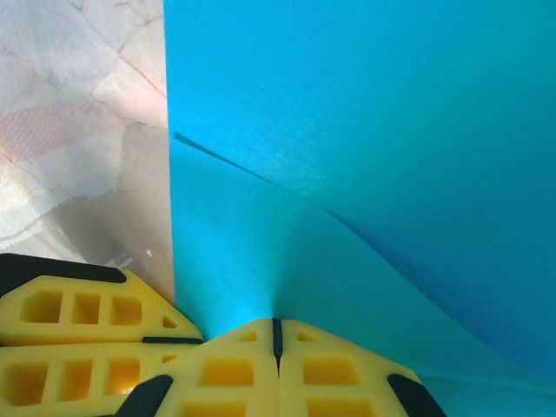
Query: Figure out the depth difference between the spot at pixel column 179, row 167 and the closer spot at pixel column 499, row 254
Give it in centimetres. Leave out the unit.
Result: 4
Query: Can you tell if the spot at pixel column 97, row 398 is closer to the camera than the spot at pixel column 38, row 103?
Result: yes
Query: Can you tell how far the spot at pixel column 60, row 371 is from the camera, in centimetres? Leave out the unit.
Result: 9
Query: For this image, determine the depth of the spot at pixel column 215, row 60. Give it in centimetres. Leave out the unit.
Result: 7
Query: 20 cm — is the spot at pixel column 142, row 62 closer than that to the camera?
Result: yes
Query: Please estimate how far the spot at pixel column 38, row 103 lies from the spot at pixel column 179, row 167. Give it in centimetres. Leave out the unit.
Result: 7
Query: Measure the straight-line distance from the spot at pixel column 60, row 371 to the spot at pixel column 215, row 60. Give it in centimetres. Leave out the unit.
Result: 9
